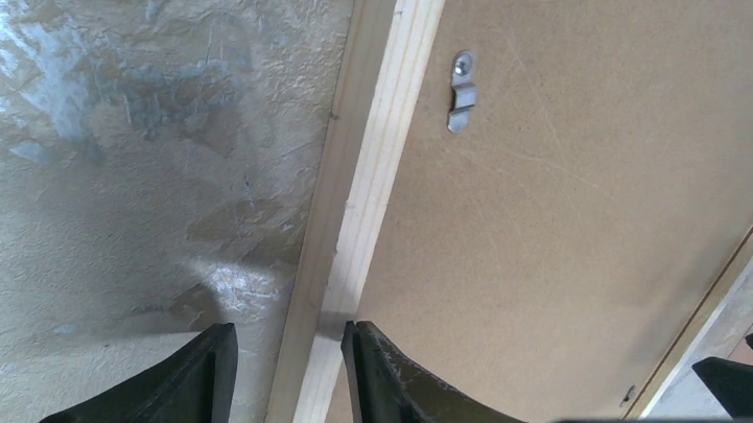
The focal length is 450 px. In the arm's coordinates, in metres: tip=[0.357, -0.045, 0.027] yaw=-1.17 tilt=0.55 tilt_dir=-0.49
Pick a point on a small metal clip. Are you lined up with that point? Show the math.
Small metal clip: pixel (462, 70)
Spot straight below the gripper: (275, 304)
Offset right in the image ≈ 0.065 m
Offset up in the image ≈ 0.077 m
Image right, in the arm's axes = (cos(yaw), sin(yaw)) = (cos(-1.17), sin(-1.17)) = (0.390, -0.921)
Image up, in the arm's axes = (-sin(yaw), cos(yaw)) = (0.921, 0.390)
Move = offset right × image right + offset up × image up = 0.065 × (0.390, -0.921) + 0.077 × (0.921, 0.390) = (0.096, -0.030) m
Target = tip + move = (0.357, -0.045) + (0.096, -0.030) = (0.453, -0.075) m
Length of the move = √(0.096² + (-0.030)²) = 0.101 m
Lined up (within 0.02 m)? 0.101 ≥ 0.02, so no
